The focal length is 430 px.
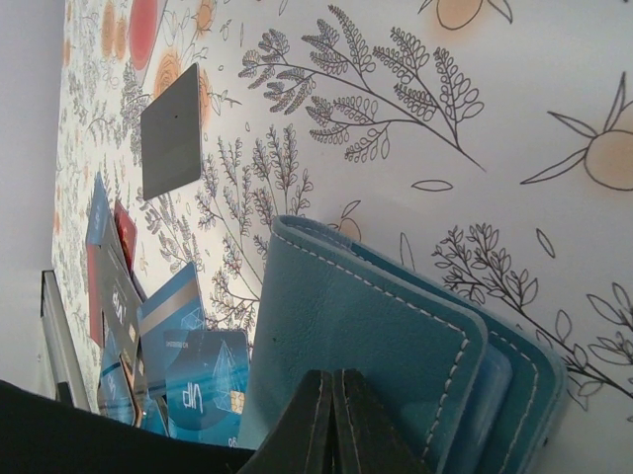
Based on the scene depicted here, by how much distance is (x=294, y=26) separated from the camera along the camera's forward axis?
13.6cm

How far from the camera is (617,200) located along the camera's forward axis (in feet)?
0.218

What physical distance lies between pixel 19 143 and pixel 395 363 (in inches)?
23.61

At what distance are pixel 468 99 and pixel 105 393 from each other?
36.0 centimetres

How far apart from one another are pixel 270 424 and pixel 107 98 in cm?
29.7

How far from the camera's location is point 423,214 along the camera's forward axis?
0.097 metres

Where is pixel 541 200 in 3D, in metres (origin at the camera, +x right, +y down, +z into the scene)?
(0.041, -0.007, 0.076)

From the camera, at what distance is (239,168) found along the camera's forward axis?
0.165 m

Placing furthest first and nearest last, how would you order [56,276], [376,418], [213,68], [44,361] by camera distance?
[44,361], [56,276], [213,68], [376,418]

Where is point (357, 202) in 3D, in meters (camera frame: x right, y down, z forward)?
(0.011, -0.009, 0.114)

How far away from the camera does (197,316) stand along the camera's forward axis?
0.198 metres

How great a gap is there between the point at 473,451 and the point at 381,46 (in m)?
0.094

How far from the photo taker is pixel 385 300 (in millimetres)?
87

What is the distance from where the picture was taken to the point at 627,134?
6.5 cm

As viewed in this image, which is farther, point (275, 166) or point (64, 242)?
point (64, 242)

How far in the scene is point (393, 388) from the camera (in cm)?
8.6

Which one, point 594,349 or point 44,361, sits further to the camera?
point 44,361

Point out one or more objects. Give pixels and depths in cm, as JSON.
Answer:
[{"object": "single dark grey card", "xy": [172, 143], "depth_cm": 21.9}]
